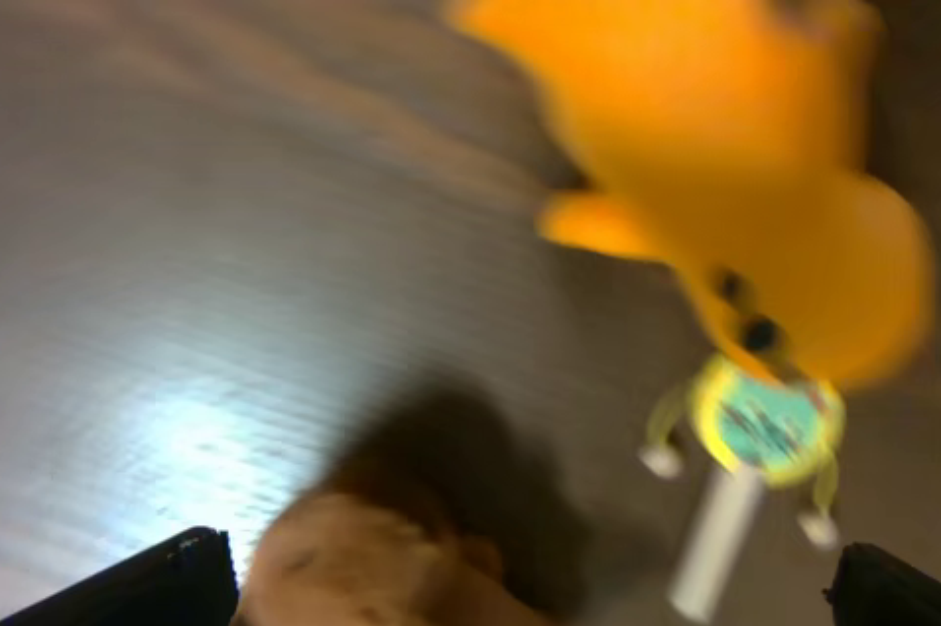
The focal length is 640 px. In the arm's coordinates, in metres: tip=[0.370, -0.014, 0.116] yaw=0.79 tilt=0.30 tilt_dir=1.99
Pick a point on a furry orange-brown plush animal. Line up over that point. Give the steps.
Furry orange-brown plush animal: pixel (382, 623)
Going straight down, the gripper lands at: (487, 396)
Gap right in the image ≈ -0.031 m
Gap up in the image ≈ -0.047 m
Image right, in the arm's axes = (cos(yaw), sin(yaw)) = (cos(0.79), sin(0.79)) = (0.704, 0.710)
Image up, in the arm's axes = (-sin(yaw), cos(yaw)) = (-0.710, 0.704)
Move = gap right · image right + gap up · image up = -0.031 · (0.704, 0.710) + (-0.047) · (-0.710, 0.704) = (0.012, -0.055) m
Goal = tip + move = (0.370, -0.014) + (0.012, -0.055) = (0.382, -0.069) m
Length of the move = √(0.012² + (-0.055)²) = 0.056 m
Already lined up (within 0.02 m)? 0.056 ≥ 0.02, so no
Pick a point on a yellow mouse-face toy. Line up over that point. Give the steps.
Yellow mouse-face toy: pixel (701, 95)
Going straight down, the gripper lands at: (487, 396)
Gap right in the image ≈ 0.047 m
Gap up in the image ≈ 0.086 m
Image right, in the arm's axes = (cos(yaw), sin(yaw)) = (cos(0.79), sin(0.79)) = (0.704, 0.710)
Image up, in the arm's axes = (-sin(yaw), cos(yaw)) = (-0.710, 0.704)
Move = gap right · image right + gap up · image up = 0.047 · (0.704, 0.710) + 0.086 · (-0.710, 0.704) = (-0.028, 0.094) m
Goal = tip + move = (0.370, -0.014) + (-0.028, 0.094) = (0.342, 0.080) m
Length of the move = √((-0.028)² + 0.094²) = 0.098 m
Already lined up (within 0.02 m)? 0.098 ≥ 0.02, so no
